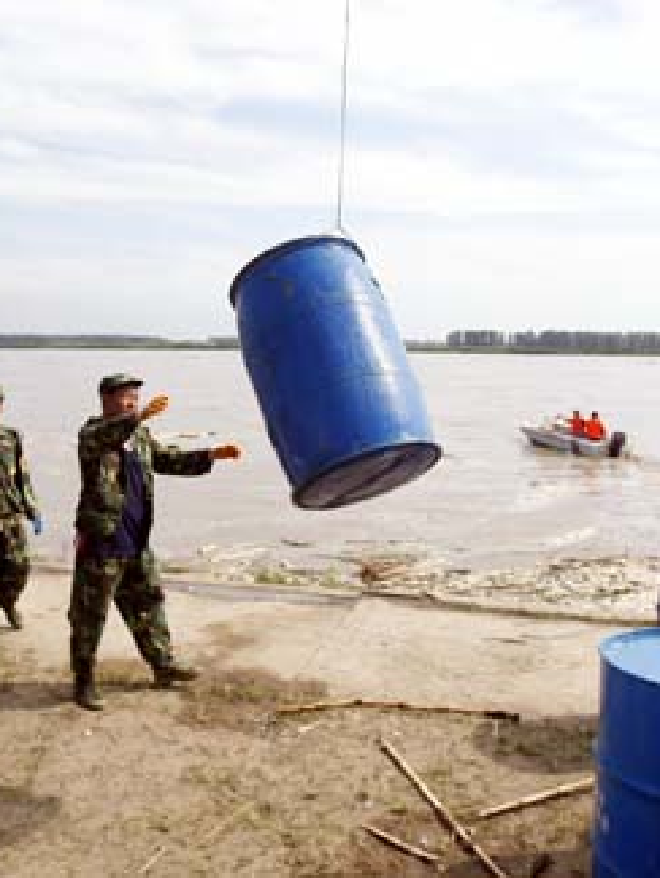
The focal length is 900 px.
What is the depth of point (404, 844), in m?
3.757
